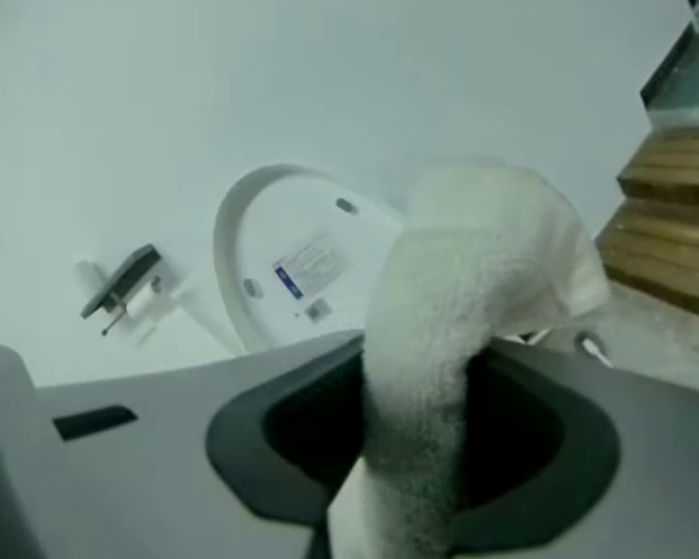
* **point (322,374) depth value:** 8.1 cm
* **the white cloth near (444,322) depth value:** 8.0 cm
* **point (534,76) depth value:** 65.8 cm
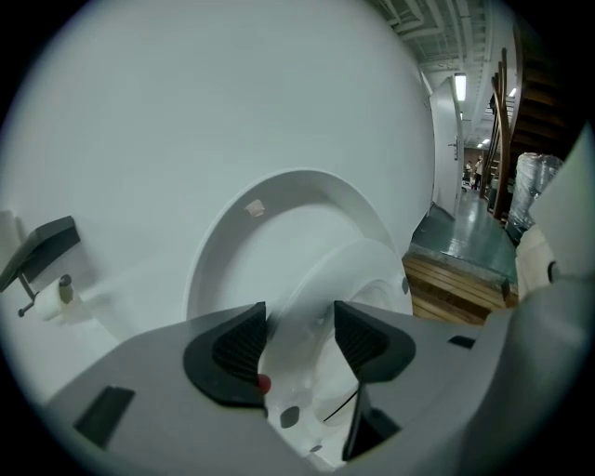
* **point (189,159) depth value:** 12.8 cm
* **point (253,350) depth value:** 6.7 cm
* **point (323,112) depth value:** 21.2 cm
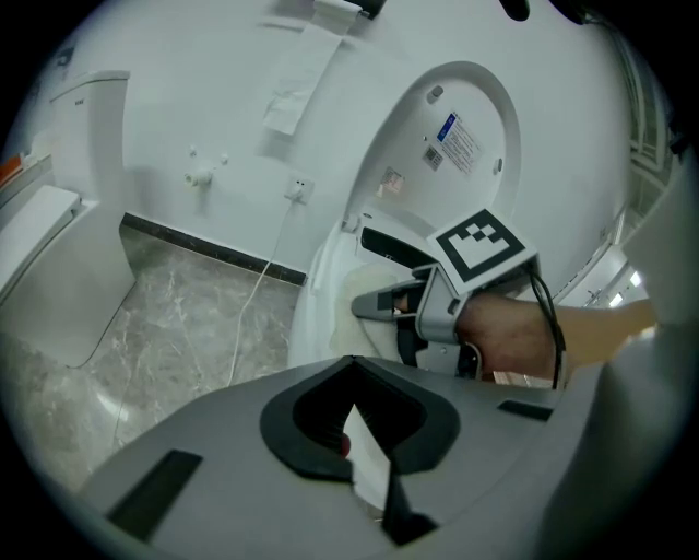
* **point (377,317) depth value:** 17.1 cm
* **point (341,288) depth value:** 24.5 cm
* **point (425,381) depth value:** 7.3 cm
